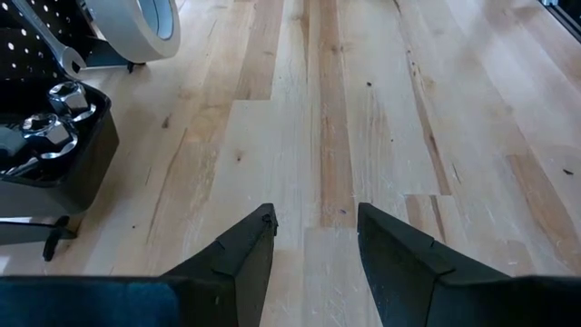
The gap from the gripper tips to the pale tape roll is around 26 cm.
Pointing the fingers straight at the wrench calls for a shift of 21 cm left and 6 cm up.
